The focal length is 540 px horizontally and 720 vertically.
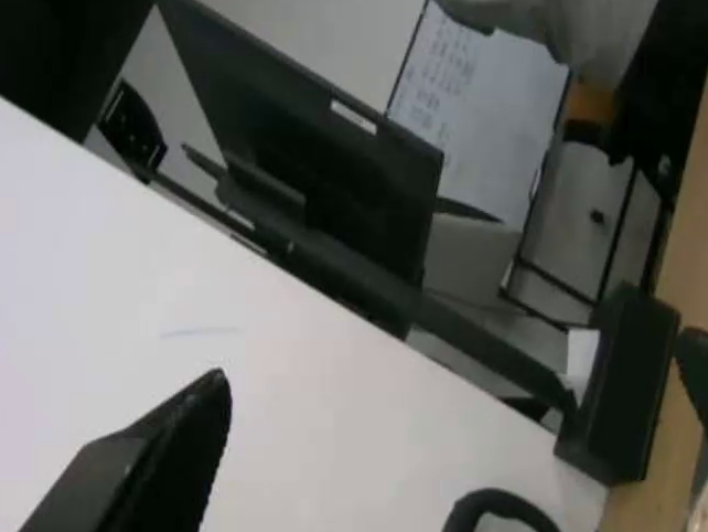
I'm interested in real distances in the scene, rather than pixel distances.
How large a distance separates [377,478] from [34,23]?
2.900 meters

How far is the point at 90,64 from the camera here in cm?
318.2

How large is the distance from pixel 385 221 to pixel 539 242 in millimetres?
2184

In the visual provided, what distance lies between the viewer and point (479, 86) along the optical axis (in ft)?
10.147

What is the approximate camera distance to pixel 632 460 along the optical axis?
0.706m

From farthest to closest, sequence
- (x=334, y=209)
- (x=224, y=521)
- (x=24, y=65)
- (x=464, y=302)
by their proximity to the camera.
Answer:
(x=24, y=65), (x=464, y=302), (x=334, y=209), (x=224, y=521)

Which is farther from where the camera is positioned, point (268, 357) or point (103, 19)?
point (103, 19)

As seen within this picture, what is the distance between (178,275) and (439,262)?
1.218 metres

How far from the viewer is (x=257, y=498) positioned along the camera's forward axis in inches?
32.85

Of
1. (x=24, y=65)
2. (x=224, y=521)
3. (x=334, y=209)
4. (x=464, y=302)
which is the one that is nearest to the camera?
(x=224, y=521)

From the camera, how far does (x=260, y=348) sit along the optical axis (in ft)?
2.892

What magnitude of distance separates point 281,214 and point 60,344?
40.3 cm

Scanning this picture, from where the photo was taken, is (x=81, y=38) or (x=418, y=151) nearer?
(x=418, y=151)

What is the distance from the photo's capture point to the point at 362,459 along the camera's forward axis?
840mm

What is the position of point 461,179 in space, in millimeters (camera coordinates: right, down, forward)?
(606, -357, 2979)

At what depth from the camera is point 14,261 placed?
921 millimetres

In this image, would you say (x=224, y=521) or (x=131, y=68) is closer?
(x=224, y=521)

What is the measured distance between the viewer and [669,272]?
85.2 cm

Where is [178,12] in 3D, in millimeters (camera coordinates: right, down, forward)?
(-291, -317, 955)

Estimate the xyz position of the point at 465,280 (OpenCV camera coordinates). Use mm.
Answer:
(430, 45, 2016)

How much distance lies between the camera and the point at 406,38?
3.179 metres

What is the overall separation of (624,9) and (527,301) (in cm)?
178.6

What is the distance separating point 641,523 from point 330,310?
517 millimetres
